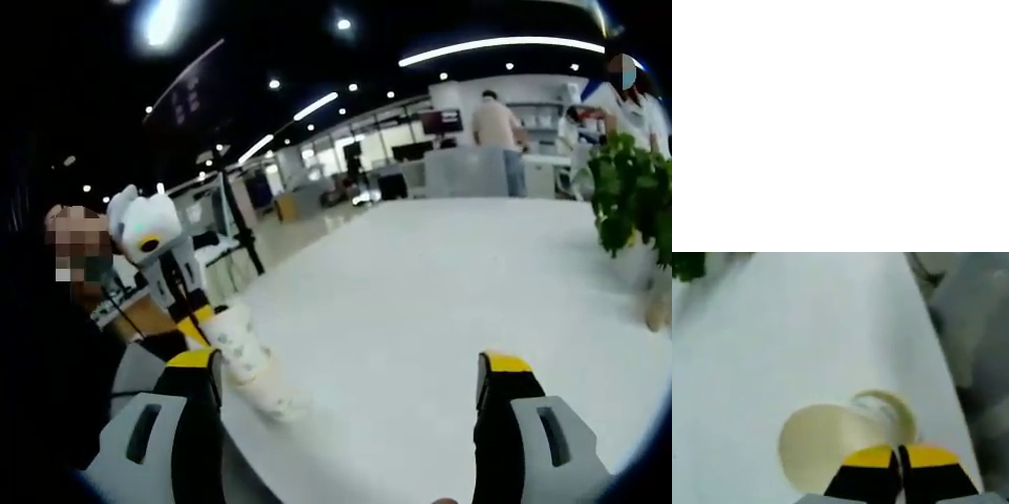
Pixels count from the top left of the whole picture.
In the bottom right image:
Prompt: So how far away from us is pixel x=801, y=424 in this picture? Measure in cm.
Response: Around 11.2 cm.

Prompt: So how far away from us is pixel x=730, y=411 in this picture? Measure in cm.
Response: Around 35.2 cm.

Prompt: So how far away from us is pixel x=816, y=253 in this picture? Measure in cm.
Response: Around 45.0 cm.

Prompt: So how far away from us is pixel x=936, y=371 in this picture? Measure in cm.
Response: Around 27.3 cm.

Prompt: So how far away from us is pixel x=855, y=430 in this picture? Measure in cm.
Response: Around 9.9 cm.

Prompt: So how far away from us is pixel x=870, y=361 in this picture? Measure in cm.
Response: Around 30.7 cm.

